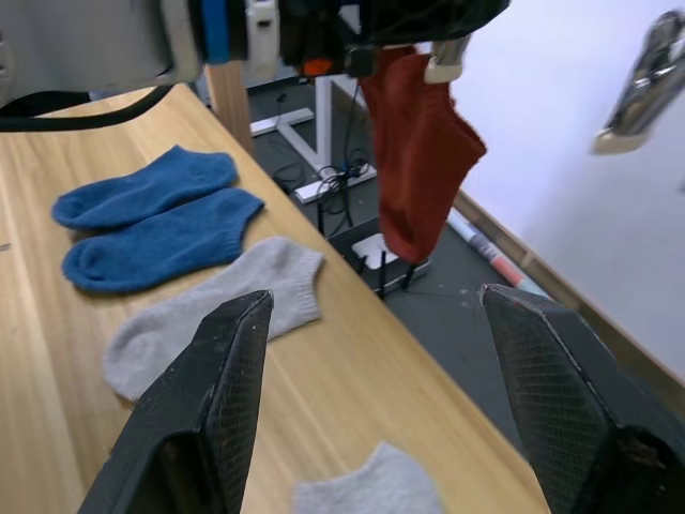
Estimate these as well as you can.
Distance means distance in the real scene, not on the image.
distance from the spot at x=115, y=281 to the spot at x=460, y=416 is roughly 300 mm
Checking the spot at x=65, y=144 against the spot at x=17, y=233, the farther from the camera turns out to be the spot at x=65, y=144.
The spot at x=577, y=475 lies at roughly 65 mm from the camera.
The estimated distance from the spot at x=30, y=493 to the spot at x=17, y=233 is 255 mm.
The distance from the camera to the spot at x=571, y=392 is 66 mm.
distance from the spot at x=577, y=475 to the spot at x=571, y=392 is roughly 13 mm
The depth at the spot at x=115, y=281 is 355 mm.
